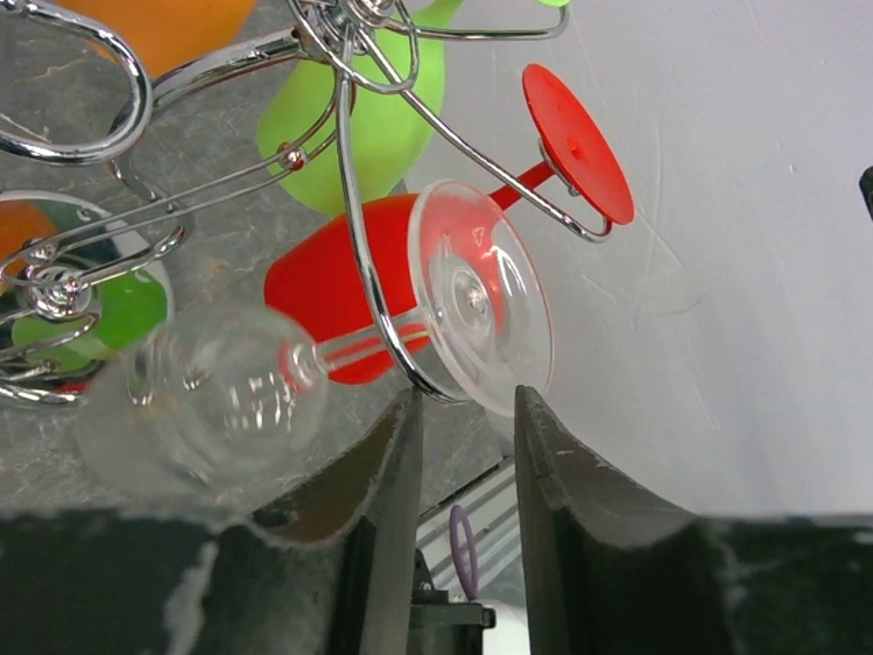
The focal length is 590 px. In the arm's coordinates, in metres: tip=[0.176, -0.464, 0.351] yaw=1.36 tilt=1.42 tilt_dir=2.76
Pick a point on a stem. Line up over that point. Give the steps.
Stem: pixel (355, 347)
Spot straight below the gripper: (55, 528)
Gap right in the picture ≈ 0.047 m
Gap up in the picture ≈ 0.067 m
Picture right, in the arm's axes = (cos(yaw), sin(yaw)) = (cos(1.36), sin(1.36)) = (0.209, 0.978)
Picture up, in the arm's axes = (-sin(yaw), cos(yaw)) = (-0.978, 0.209)
Move = gap right × picture right + gap up × picture up = 0.047 × (0.209, 0.978) + 0.067 × (-0.978, 0.209) = (-0.056, 0.060) m
Target = tip + move = (0.176, -0.464) + (-0.056, 0.060) = (0.120, -0.404) m
Distance to move = √((-0.056)² + 0.060²) = 0.082 m
Lined up already (within 0.02 m)? 0.082 ≥ 0.02, so no
